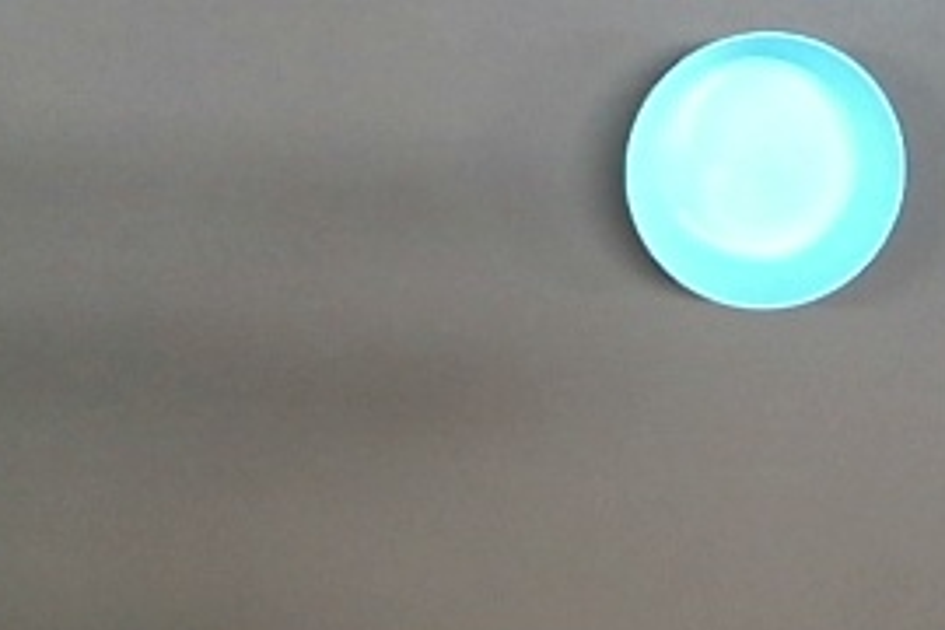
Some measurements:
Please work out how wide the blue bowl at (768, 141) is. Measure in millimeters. 120 mm
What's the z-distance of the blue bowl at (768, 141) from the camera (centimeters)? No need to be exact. 61 cm
